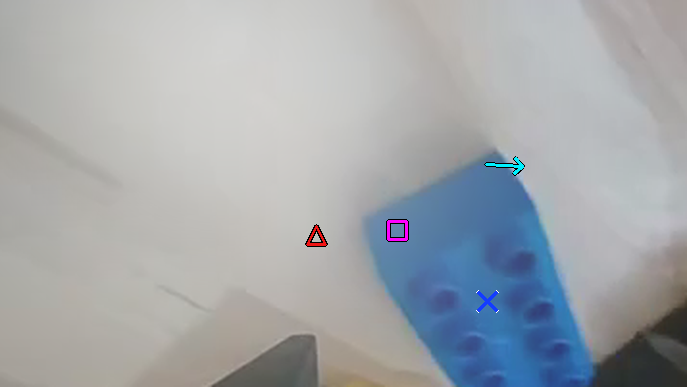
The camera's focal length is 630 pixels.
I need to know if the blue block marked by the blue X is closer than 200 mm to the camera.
Yes.
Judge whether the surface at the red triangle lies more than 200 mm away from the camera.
No.
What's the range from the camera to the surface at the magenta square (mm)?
121 mm.
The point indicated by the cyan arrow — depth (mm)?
127 mm.
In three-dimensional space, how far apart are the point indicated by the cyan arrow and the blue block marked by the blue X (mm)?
29 mm.
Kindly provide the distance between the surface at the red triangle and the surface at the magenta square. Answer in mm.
18 mm.
